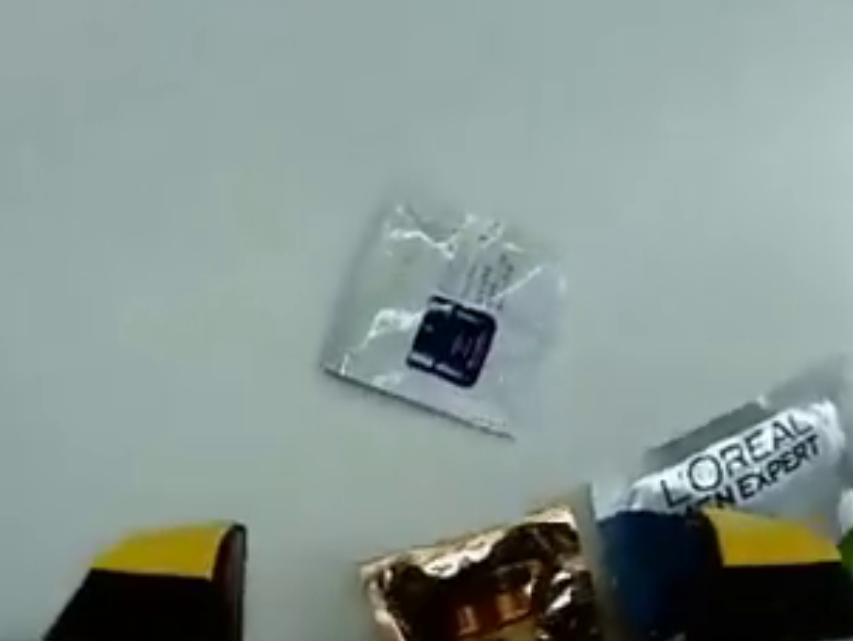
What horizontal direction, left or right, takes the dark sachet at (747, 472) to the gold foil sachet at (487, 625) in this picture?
Left
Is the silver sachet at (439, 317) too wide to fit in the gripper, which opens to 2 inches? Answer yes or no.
Yes
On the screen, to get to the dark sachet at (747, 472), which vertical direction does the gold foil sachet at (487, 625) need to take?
Up
